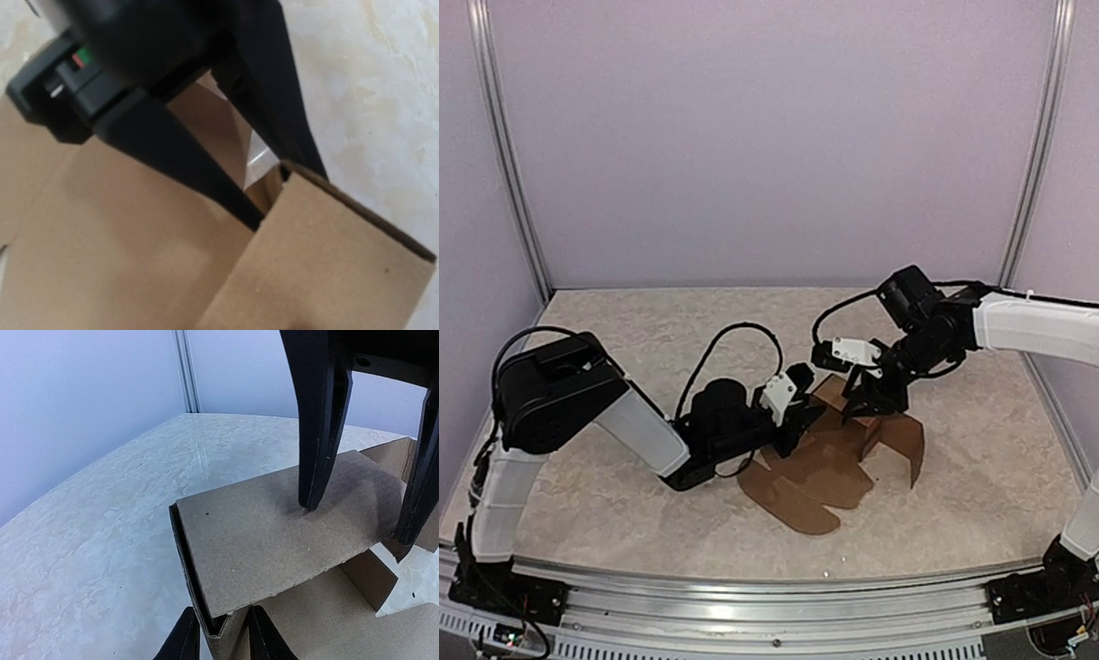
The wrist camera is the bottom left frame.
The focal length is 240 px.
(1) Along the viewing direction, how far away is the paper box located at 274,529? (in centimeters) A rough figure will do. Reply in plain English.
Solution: In camera coordinates, the paper box located at 274,529 has a depth of 8 cm.
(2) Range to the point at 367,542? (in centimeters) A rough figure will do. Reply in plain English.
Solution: The z-distance from the camera to the point at 367,542 is 7 cm.
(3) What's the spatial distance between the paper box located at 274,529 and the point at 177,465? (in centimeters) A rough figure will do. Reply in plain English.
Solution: The vector from the paper box located at 274,529 to the point at 177,465 has a length of 31 cm.
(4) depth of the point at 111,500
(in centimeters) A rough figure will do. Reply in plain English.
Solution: The distance between the lens and the point at 111,500 is 31 cm.
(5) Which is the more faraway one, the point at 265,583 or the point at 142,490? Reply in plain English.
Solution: Between the point at 265,583 and the point at 142,490, the more distant from the lens is the point at 142,490.
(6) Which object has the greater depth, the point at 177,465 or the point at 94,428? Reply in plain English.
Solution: Of the point at 177,465 and the point at 94,428, the one farther from the camera is the point at 94,428.
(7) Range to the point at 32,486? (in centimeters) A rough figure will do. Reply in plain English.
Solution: Relative to the camera, the point at 32,486 sits at a depth of 36 cm.
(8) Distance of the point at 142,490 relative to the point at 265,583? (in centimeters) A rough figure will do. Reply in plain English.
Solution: Straight-line distance, the point at 265,583 to the point at 142,490: 28 cm.
